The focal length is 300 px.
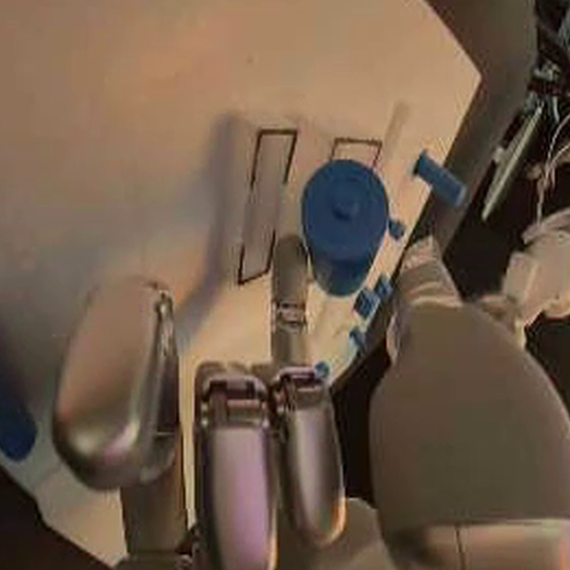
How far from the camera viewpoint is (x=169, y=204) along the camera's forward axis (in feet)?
0.324

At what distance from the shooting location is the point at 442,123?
0.732ft

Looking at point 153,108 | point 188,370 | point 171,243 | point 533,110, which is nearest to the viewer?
point 153,108

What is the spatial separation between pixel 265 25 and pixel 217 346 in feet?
0.398

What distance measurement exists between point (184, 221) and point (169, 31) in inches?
2.06

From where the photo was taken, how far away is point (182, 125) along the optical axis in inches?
3.47

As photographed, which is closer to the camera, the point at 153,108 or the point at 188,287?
the point at 153,108

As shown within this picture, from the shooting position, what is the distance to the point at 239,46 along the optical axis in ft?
0.282

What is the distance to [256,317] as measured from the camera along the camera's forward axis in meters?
0.172

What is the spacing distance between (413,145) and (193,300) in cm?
18.0

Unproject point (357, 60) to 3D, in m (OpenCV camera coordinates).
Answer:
(0.030, -0.085, 0.122)

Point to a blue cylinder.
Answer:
[348,223]

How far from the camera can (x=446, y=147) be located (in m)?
0.266

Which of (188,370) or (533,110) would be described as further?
(533,110)

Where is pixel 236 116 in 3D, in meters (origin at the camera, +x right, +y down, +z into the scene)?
(-0.018, -0.048, 0.100)

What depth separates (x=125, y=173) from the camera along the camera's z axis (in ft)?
0.269

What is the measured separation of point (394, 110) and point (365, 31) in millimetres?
58

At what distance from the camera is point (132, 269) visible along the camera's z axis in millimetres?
99
